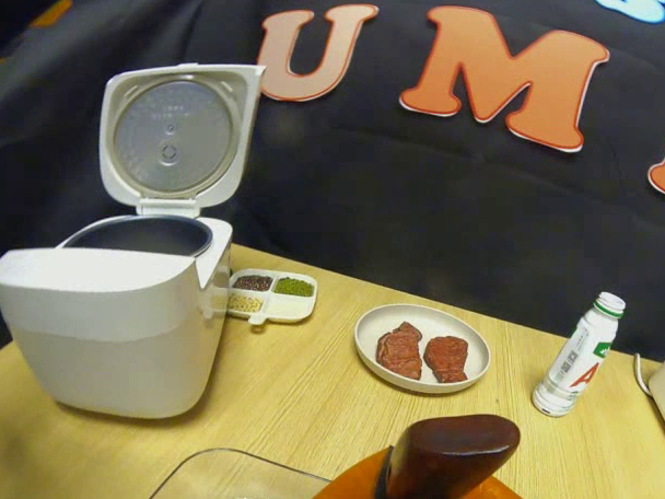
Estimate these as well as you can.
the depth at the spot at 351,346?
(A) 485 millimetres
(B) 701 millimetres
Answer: A
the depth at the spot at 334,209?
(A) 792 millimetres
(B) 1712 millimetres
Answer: A
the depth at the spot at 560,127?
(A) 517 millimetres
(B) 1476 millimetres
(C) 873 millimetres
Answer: A
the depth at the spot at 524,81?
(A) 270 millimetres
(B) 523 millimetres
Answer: B
